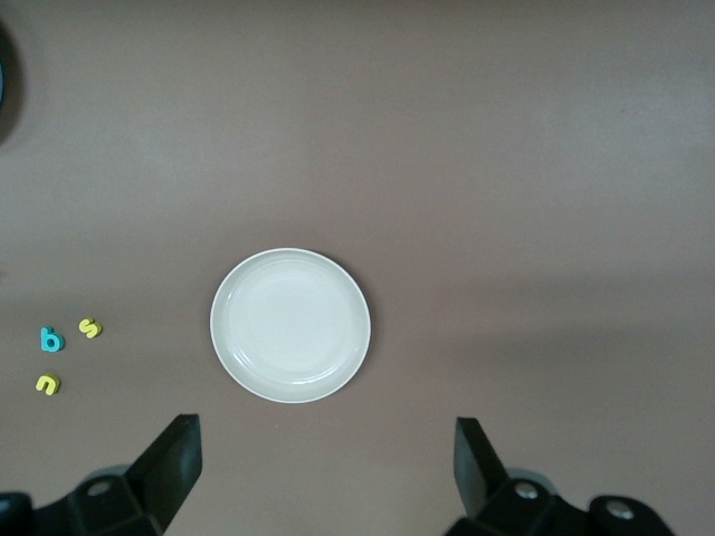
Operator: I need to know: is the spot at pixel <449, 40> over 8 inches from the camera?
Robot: Yes
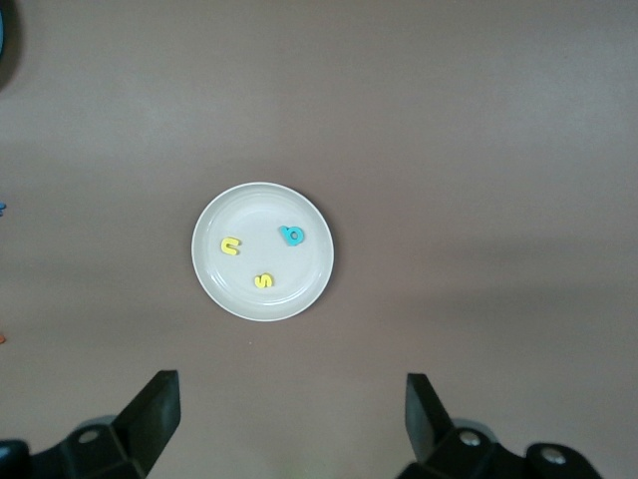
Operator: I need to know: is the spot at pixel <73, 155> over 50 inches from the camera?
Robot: No
